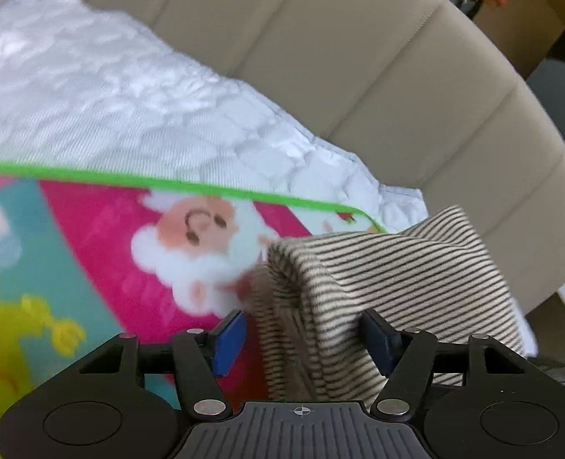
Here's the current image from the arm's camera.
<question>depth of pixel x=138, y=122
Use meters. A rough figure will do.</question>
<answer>roughly 0.27 m</answer>
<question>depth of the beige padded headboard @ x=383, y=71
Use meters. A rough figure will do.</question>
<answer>roughly 0.41 m</answer>
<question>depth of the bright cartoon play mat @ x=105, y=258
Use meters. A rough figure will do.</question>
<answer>roughly 0.17 m</answer>
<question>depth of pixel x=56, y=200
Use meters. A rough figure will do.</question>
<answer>roughly 0.17 m</answer>
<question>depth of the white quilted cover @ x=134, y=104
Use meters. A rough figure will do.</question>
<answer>roughly 0.28 m</answer>
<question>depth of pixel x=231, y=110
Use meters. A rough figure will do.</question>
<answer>roughly 0.38 m</answer>
